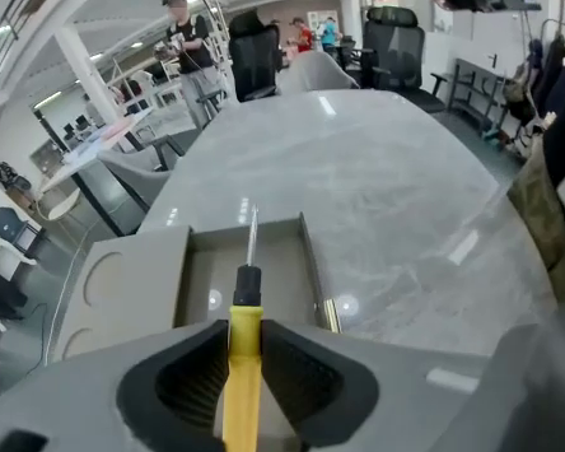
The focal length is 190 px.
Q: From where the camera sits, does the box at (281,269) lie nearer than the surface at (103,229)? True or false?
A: True.
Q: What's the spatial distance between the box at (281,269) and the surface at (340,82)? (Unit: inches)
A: 54.5in.
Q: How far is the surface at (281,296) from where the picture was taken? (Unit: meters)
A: 0.203m.
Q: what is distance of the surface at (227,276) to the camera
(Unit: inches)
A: 8.6in.
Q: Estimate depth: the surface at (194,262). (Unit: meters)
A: 0.231m.
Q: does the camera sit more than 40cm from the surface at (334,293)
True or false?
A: False.
